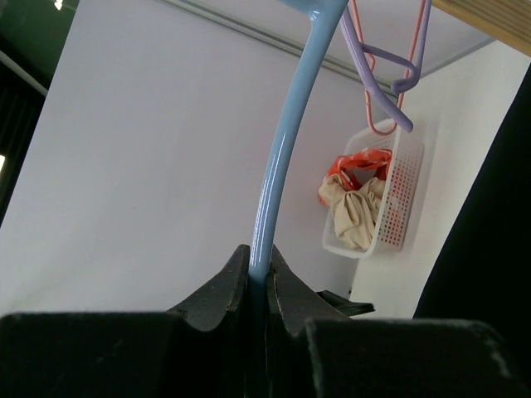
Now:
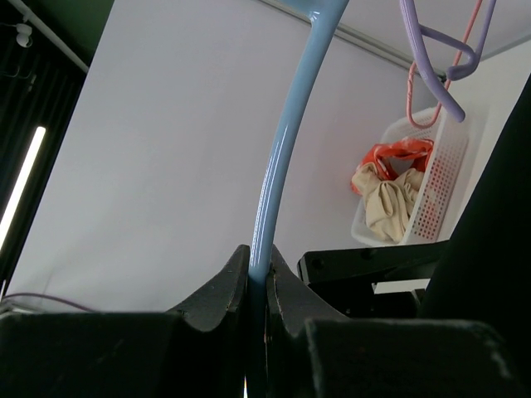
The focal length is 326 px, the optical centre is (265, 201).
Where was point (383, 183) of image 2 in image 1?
[348, 194]
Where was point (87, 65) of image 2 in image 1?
[46, 87]
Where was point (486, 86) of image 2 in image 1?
[436, 97]
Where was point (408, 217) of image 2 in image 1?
[374, 225]
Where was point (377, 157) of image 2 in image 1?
[341, 168]
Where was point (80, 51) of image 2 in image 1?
[38, 75]
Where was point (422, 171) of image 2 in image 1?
[384, 179]
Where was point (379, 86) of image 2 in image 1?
[339, 100]
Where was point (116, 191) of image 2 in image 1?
[81, 218]
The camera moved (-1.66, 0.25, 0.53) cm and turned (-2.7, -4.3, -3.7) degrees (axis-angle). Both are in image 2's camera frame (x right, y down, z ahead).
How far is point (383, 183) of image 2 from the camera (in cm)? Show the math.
Same point in image 1: (348, 194)
Lens distortion: small
Without the rotation = (348, 194) rotated by (2.7, 4.3, 3.7) degrees = (376, 185)
Parallax in x = 376 − 383 = -7 px, too small to triangulate
Depth ≈ 72.5 cm
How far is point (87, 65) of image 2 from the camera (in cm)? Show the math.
Same point in image 1: (46, 87)
Lens distortion: small
Without the rotation = (46, 87) rotated by (2.7, 4.3, 3.7) degrees = (84, 62)
Parallax in x = 84 − 87 = -3 px, too small to triangulate
Depth ≈ 274.9 cm
